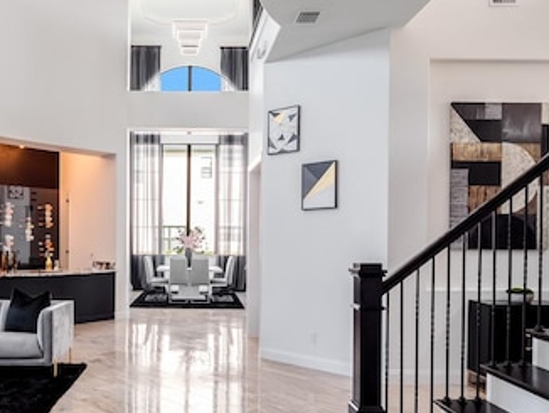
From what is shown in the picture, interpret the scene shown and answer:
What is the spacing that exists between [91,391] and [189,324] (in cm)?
385

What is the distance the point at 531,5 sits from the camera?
5.90 meters

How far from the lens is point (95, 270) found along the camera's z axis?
840 cm

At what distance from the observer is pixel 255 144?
8.01 meters

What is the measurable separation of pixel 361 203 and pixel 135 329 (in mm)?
3961

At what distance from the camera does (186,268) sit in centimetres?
1097

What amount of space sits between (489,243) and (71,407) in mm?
4170

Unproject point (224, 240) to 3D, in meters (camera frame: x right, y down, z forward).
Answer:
(-1.23, 0.82, 13.44)

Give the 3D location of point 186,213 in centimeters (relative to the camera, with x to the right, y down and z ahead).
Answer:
(-217, 17, 1344)

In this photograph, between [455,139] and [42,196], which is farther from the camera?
[42,196]

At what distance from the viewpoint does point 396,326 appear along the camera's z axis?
17.9 feet

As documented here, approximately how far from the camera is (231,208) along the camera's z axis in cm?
1352

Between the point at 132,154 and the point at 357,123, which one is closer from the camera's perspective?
the point at 357,123

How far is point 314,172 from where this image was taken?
6.01 metres

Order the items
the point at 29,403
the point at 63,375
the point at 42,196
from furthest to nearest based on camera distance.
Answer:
1. the point at 42,196
2. the point at 63,375
3. the point at 29,403

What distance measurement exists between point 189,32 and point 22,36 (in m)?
2.48

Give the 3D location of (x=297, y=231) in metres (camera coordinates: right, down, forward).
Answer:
(0.21, 0.28, 6.11)

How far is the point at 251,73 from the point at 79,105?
2549mm

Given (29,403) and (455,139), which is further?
(455,139)

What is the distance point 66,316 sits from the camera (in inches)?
213

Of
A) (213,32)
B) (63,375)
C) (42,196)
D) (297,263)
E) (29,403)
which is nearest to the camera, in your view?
(29,403)

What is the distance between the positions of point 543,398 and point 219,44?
11.8 meters

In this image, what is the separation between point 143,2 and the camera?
35.3ft
